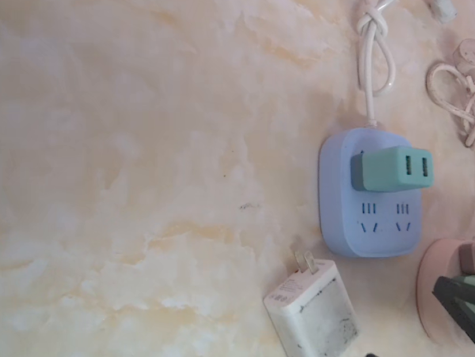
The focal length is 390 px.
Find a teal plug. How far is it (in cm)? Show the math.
Position in the image: (386, 170)
Opposite edges: (351, 173), (432, 165)
Apparent size = √((432 - 351)² + (173 - 165)²) = 81 px
True size ≈ 5.8 cm
Depth = focal length · true size / apparent size = 390 · 5.8 / 81 = 27.9 cm
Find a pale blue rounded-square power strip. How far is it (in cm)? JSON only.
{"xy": [371, 225], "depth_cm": 30.7}
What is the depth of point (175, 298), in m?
0.241
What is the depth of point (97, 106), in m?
0.225
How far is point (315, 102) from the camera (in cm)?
32.3
